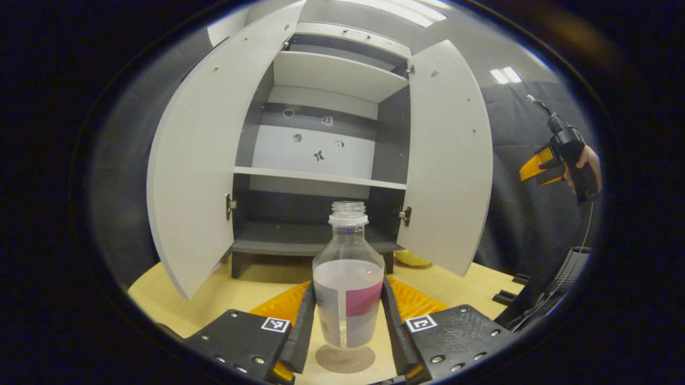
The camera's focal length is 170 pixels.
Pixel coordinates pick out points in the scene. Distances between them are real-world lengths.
| range the spot at pixel [394, 155] to the spot at pixel [454, 140] | 27.1 cm |
| range the spot at pixel [457, 290] to the spot at pixel [279, 237] | 58.9 cm |
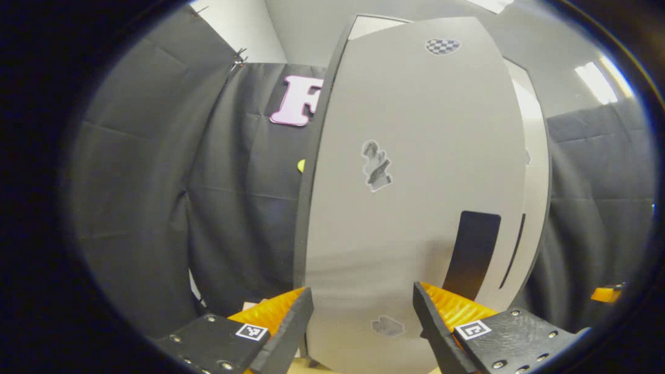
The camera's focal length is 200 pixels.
| range the spot at pixel [296, 100] to the spot at pixel [232, 250] | 80.4 cm |
| range the spot at pixel [203, 257] to the spot at pixel [233, 86] | 94.5 cm |
